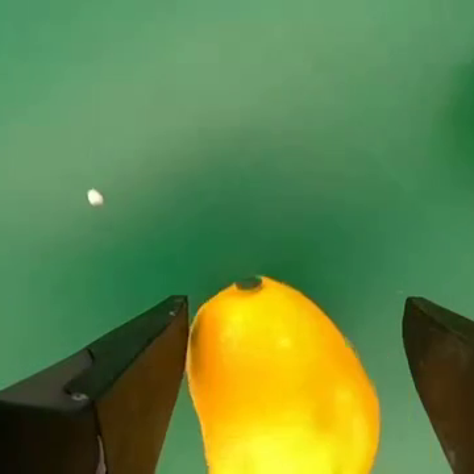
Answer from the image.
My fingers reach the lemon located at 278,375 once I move 0.2cm to the left, 0.9cm down and 1.2cm back.
